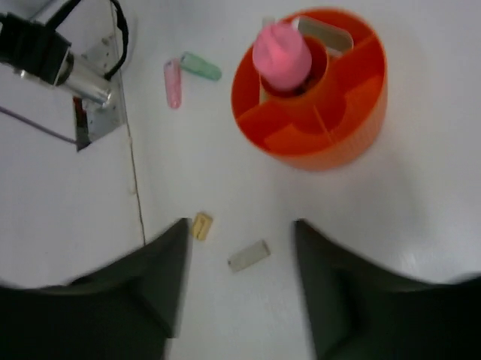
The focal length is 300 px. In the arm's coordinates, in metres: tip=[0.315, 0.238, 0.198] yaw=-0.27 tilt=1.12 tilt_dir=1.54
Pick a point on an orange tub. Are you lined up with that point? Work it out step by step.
Orange tub: pixel (319, 129)
Going straight down, the gripper lands at: (323, 236)
Gap right in the picture ≈ 0.014 m
Gap up in the picture ≈ 0.107 m
Picture right, in the arm's axes = (cos(yaw), sin(yaw)) = (cos(-0.27), sin(-0.27)) = (0.964, -0.267)
Picture up, in the arm's axes = (-sin(yaw), cos(yaw)) = (0.267, 0.964)
Move = gap right × picture right + gap up × picture up = 0.014 × (0.964, -0.267) + 0.107 × (0.267, 0.964) = (0.042, 0.099) m
Goal = tip + move = (0.315, 0.238) + (0.042, 0.099) = (0.357, 0.337) m
Length of the move = √(0.042² + 0.099²) = 0.108 m
Lined up (within 0.02 m)? 0.108 ≥ 0.02, so no
